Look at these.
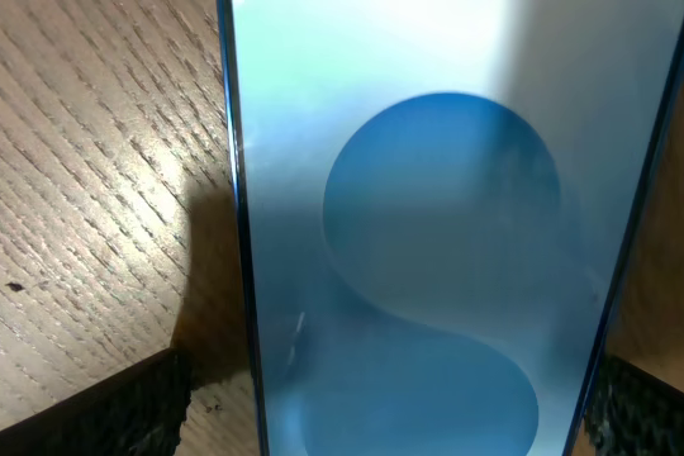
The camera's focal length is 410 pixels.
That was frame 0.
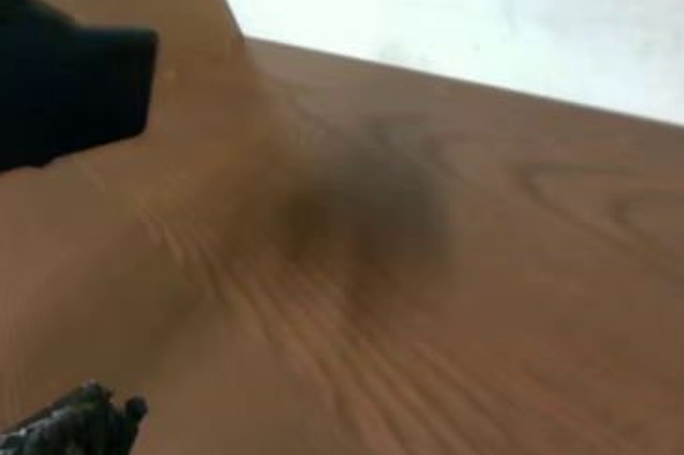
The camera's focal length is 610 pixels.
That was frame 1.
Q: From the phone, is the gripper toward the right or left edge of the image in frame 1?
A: Right.
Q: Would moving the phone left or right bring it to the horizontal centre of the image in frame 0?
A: Left.
